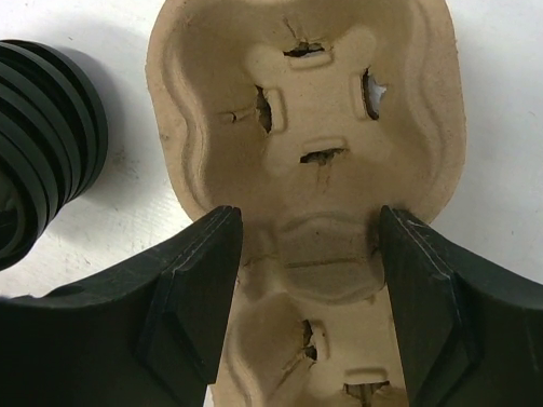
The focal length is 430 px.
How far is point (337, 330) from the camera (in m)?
0.188
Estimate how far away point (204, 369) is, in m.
0.108
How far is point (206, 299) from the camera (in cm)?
11.0
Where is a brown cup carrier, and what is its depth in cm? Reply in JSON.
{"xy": [303, 77], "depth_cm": 16.7}
